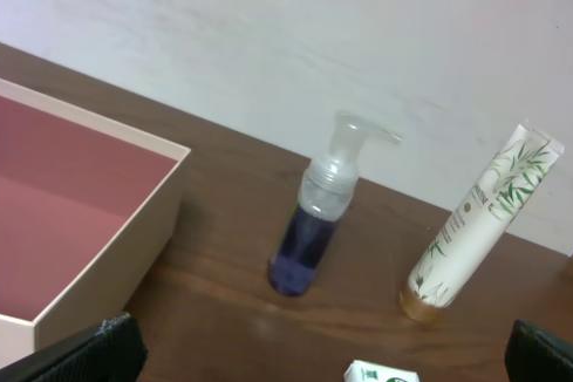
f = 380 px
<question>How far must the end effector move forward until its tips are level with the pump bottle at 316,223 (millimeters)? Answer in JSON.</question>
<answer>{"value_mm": 204}</answer>
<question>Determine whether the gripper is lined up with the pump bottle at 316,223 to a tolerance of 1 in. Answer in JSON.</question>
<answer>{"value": false}</answer>
